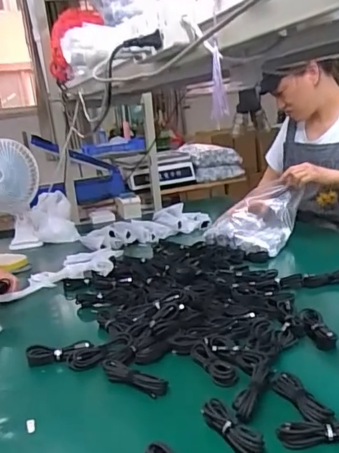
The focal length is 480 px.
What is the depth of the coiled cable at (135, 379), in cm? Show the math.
Edge pixels: (102, 367), (167, 391)
Actual span: about 10.4 cm
Apparent span = sqrt((167 - 102)^2 + (391 - 367)^2) = 69 px
Distance from the camera = focal length * actual span / apparent span = 480 * 10.4 / 69 = 72.3 cm
